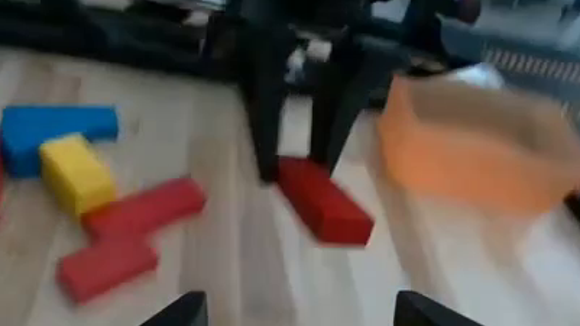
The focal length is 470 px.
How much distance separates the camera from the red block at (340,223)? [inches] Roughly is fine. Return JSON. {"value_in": 8}
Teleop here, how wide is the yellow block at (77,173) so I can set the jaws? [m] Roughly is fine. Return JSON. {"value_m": 0.04}
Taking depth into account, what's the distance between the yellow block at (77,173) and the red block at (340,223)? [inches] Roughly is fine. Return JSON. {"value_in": 8}
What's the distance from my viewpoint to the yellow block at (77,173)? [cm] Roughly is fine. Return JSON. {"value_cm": 33}
